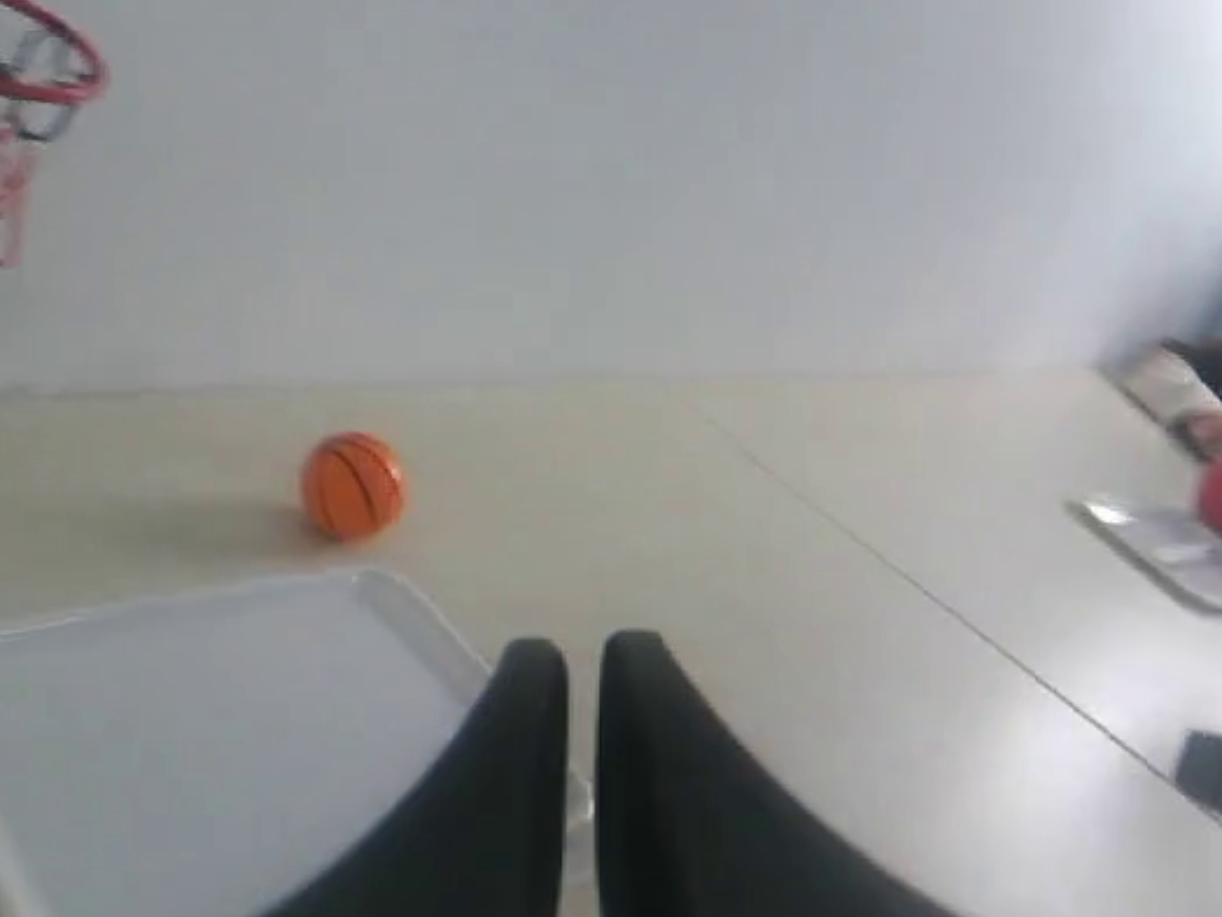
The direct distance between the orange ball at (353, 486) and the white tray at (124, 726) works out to 195 millimeters.
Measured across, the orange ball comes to 57 millimeters.
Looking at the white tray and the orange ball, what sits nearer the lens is the white tray.
